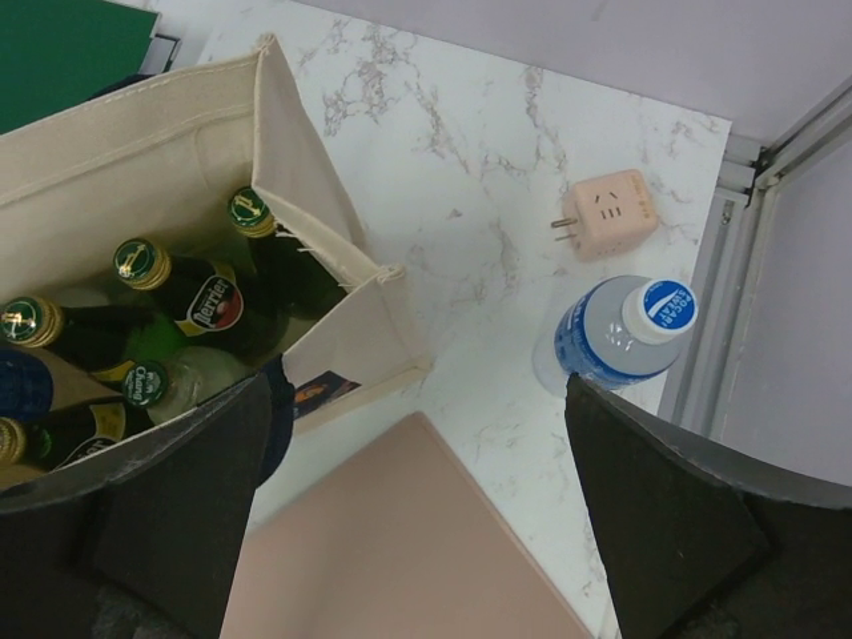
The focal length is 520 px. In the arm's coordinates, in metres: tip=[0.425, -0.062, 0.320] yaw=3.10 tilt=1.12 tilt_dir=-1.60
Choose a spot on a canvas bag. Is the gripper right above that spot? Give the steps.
Canvas bag: at (149, 159)
Where the gripper would land: (428, 435)
Error right in the image ≈ -0.136 m
Error up in the image ≈ 0.127 m
Image right, in the arm's axes = (cos(yaw), sin(yaw)) = (cos(3.10), sin(3.10)) = (-0.999, 0.042)
Image up, in the arm's axes = (-sin(yaw), cos(yaw)) = (-0.042, -0.999)
Move = error right × image right + error up × image up = -0.136 × (-0.999, 0.042) + 0.127 × (-0.042, -0.999) = (0.131, -0.133) m
Goal = tip + move = (0.425, -0.062) + (0.131, -0.133) = (0.556, -0.195) m
Distance to move = √(0.131² + (-0.133)²) = 0.187 m
Lined up (within 0.02 m)? 0.187 ≥ 0.02, so no
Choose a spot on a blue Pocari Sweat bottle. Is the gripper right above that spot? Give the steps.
Blue Pocari Sweat bottle: at (622, 333)
Where the gripper would land: (428, 435)
Error right in the image ≈ 0.107 m
Error up in the image ≈ 0.045 m
Image right, in the arm's axes = (cos(yaw), sin(yaw)) = (cos(3.10), sin(3.10)) = (-0.999, 0.042)
Image up, in the arm's axes = (-sin(yaw), cos(yaw)) = (-0.042, -0.999)
Move = error right × image right + error up × image up = 0.107 × (-0.999, 0.042) + 0.045 × (-0.042, -0.999) = (-0.109, -0.040) m
Goal = tip + move = (0.425, -0.062) + (-0.109, -0.040) = (0.316, -0.102) m
Distance to move = √((-0.109)² + (-0.040)²) = 0.116 m
Lined up (within 0.02 m)? 0.116 ≥ 0.02, so no
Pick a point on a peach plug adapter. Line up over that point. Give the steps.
Peach plug adapter: at (607, 209)
Where the gripper would land: (428, 435)
Error right in the image ≈ 0.148 m
Error up in the image ≈ 0.175 m
Image right, in the arm's axes = (cos(yaw), sin(yaw)) = (cos(3.10), sin(3.10)) = (-0.999, 0.042)
Image up, in the arm's axes = (-sin(yaw), cos(yaw)) = (-0.042, -0.999)
Move = error right × image right + error up × image up = 0.148 × (-0.999, 0.042) + 0.175 × (-0.042, -0.999) = (-0.155, -0.169) m
Goal = tip + move = (0.425, -0.062) + (-0.155, -0.169) = (0.270, -0.231) m
Distance to move = √((-0.155)² + (-0.169)²) = 0.229 m
Lined up already (within 0.02 m)? 0.229 ≥ 0.02, so no
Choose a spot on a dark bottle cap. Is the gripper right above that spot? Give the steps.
Dark bottle cap: at (140, 260)
Where the gripper would land: (428, 435)
Error right in the image ≈ -0.157 m
Error up in the image ≈ 0.088 m
Image right, in the arm's axes = (cos(yaw), sin(yaw)) = (cos(3.10), sin(3.10)) = (-0.999, 0.042)
Image up, in the arm's axes = (-sin(yaw), cos(yaw)) = (-0.042, -0.999)
Move = error right × image right + error up × image up = -0.157 × (-0.999, 0.042) + 0.088 × (-0.042, -0.999) = (0.153, -0.095) m
Goal = tip + move = (0.425, -0.062) + (0.153, -0.095) = (0.578, -0.157) m
Distance to move = √(0.153² + (-0.095)²) = 0.180 m
Lined up (within 0.02 m)? 0.180 ≥ 0.02, so no
